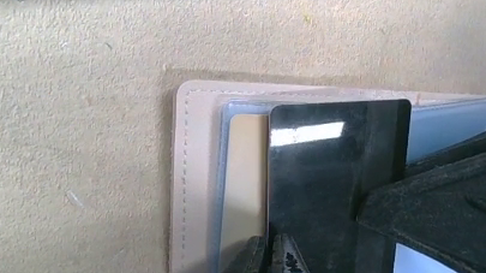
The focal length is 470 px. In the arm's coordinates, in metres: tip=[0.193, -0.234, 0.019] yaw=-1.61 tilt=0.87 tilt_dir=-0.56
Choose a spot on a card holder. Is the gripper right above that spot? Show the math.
Card holder: pixel (192, 187)
Where the gripper would land: (251, 236)
Gap right in the image ≈ -0.021 m
Gap up in the image ≈ 0.018 m
Image right, in the arm's axes = (cos(yaw), sin(yaw)) = (cos(-1.61), sin(-1.61)) = (-0.039, -0.999)
Image up, in the arm's axes = (-sin(yaw), cos(yaw)) = (0.999, -0.039)
Move = gap right * image right + gap up * image up = -0.021 * (-0.039, -0.999) + 0.018 * (0.999, -0.039) = (0.019, 0.020) m
Goal = tip + move = (0.193, -0.234) + (0.019, 0.020) = (0.212, -0.214) m
Distance to move = sqrt(0.019^2 + 0.020^2) = 0.028 m
Lined up (within 0.02 m)? 0.028 >= 0.02, so no
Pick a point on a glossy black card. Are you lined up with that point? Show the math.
Glossy black card: pixel (324, 199)
Where the gripper would land: (251, 236)
Gap right in the image ≈ 0.025 m
Gap up in the image ≈ 0.012 m
Image right, in the arm's axes = (cos(yaw), sin(yaw)) = (cos(-1.61), sin(-1.61)) = (-0.039, -0.999)
Image up, in the arm's axes = (-sin(yaw), cos(yaw)) = (0.999, -0.039)
Move = gap right * image right + gap up * image up = 0.025 * (-0.039, -0.999) + 0.012 * (0.999, -0.039) = (0.011, -0.025) m
Goal = tip + move = (0.193, -0.234) + (0.011, -0.025) = (0.204, -0.259) m
Distance to move = sqrt(0.011^2 + (-0.025)^2) = 0.027 m
Lined up (within 0.02 m)? 0.027 >= 0.02, so no
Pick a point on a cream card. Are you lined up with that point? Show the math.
Cream card: pixel (246, 174)
Where the gripper would land: (251, 236)
Gap right in the image ≈ -0.002 m
Gap up in the image ≈ 0.021 m
Image right, in the arm's axes = (cos(yaw), sin(yaw)) = (cos(-1.61), sin(-1.61)) = (-0.039, -0.999)
Image up, in the arm's axes = (-sin(yaw), cos(yaw)) = (0.999, -0.039)
Move = gap right * image right + gap up * image up = -0.002 * (-0.039, -0.999) + 0.021 * (0.999, -0.039) = (0.021, 0.001) m
Goal = tip + move = (0.193, -0.234) + (0.021, 0.001) = (0.214, -0.233) m
Distance to move = sqrt(0.021^2 + 0.001^2) = 0.021 m
Lined up (within 0.02 m)? 0.021 >= 0.02, so no
